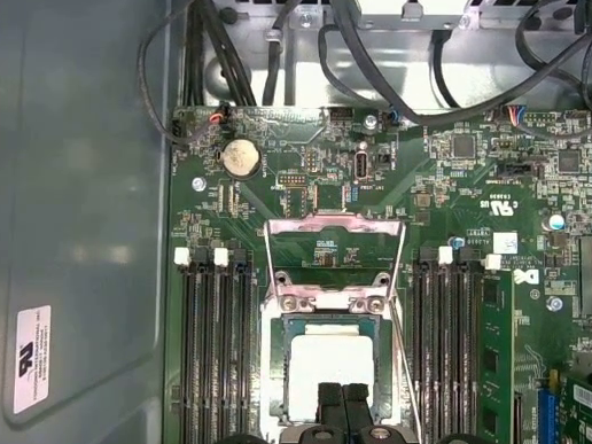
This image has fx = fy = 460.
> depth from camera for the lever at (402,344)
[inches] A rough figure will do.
~9 inches
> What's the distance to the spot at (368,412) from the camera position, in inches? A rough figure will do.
~5 inches
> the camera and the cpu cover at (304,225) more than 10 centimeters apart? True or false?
true
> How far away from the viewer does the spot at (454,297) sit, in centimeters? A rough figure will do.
~24 centimeters
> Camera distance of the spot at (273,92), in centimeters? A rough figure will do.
~27 centimeters
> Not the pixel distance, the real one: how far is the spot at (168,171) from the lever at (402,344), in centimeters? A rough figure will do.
~16 centimeters
